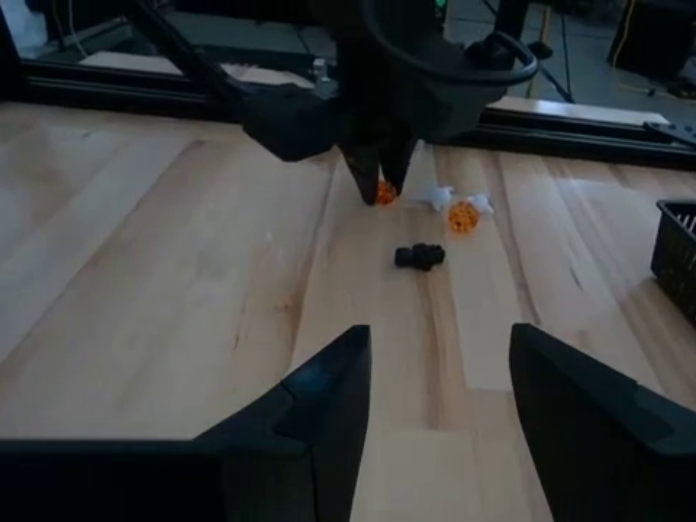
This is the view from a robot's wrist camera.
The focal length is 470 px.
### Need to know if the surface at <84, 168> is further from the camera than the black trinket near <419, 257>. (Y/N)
Y

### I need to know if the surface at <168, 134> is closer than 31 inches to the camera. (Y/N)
Y

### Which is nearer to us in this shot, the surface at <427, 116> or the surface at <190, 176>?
the surface at <427, 116>

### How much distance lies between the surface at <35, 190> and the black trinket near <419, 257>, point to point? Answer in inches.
approx. 11.5 inches

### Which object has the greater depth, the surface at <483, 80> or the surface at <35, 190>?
the surface at <35, 190>

